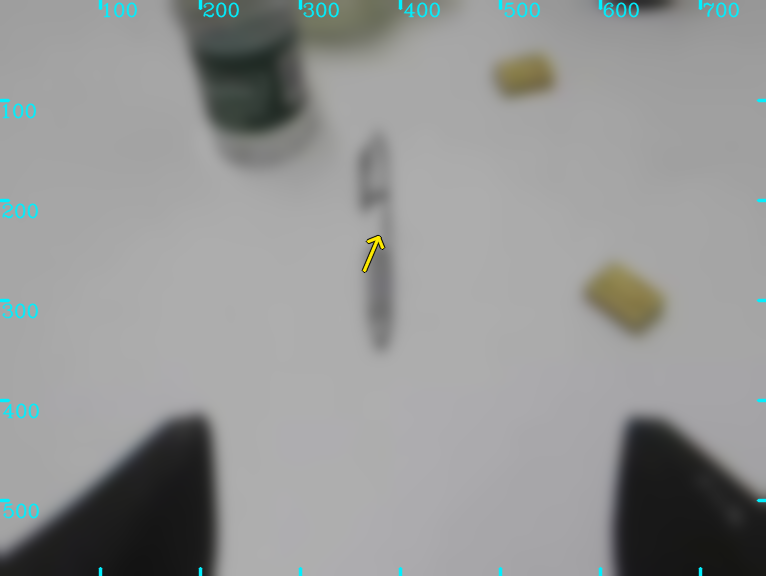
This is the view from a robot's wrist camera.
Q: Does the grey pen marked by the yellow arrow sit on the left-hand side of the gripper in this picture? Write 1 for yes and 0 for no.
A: 1
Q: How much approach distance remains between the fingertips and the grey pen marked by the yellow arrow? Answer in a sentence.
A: In the pointing direction, the distance still to close between the jaws and the grey pen marked by the yellow arrow is 33 centimetres.
